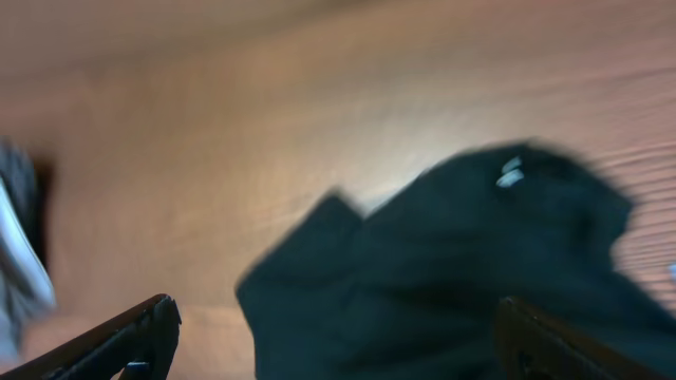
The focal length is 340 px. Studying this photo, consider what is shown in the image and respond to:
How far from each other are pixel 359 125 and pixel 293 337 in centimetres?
25.8

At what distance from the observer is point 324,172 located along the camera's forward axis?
41.5 cm

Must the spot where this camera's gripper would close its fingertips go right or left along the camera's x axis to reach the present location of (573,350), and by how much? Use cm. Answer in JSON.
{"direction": "right", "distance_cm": 4.5}

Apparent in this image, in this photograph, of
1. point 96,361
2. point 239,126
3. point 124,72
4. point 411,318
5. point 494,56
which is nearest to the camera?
point 96,361

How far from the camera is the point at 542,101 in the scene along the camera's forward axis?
375mm

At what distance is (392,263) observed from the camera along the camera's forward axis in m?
0.375

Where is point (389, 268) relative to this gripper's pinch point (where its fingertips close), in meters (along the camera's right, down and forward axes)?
(0.059, 0.053, 0.280)

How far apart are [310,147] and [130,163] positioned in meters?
0.266

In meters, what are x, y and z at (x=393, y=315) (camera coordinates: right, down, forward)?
(0.062, 0.135, 0.364)

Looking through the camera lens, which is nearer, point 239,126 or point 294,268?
point 294,268

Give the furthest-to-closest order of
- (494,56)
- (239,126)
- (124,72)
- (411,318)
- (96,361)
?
1. (124,72)
2. (239,126)
3. (494,56)
4. (411,318)
5. (96,361)

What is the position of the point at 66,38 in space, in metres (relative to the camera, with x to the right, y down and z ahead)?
(-0.371, -0.207, 0.467)

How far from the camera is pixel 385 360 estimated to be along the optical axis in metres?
0.356

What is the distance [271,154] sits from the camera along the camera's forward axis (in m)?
0.436

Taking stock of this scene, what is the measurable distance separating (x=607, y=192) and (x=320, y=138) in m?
0.311

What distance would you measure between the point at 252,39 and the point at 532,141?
0.382m

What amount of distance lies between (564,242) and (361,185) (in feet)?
0.709

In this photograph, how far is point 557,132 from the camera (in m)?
0.365

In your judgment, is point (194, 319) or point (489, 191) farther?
point (194, 319)

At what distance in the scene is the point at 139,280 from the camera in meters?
0.442

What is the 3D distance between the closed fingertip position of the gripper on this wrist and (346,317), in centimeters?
29.9

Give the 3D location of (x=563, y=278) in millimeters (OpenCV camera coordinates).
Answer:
(225, 88, 334)

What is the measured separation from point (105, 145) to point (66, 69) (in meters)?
0.158

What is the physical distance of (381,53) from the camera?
1.412ft

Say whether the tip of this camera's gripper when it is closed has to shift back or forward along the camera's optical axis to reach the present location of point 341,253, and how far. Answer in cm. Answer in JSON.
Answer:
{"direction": "forward", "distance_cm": 29.5}

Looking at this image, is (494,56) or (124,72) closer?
(494,56)

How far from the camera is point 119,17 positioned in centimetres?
43.6
